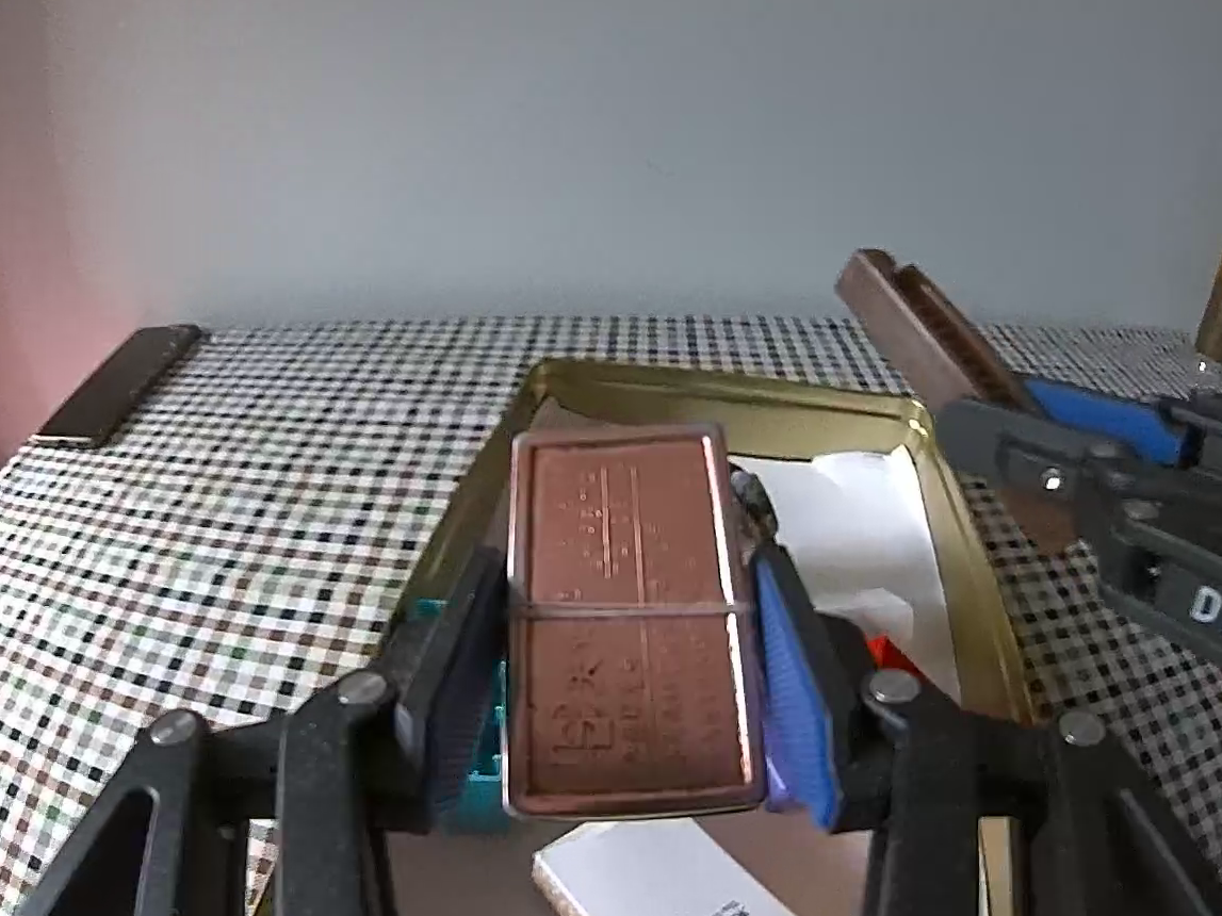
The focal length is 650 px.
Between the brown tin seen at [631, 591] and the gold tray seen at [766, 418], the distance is 217 mm.
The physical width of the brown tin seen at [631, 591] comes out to 41 mm.
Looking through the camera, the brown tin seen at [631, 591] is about 108 mm away.
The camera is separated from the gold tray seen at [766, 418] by 313 mm.
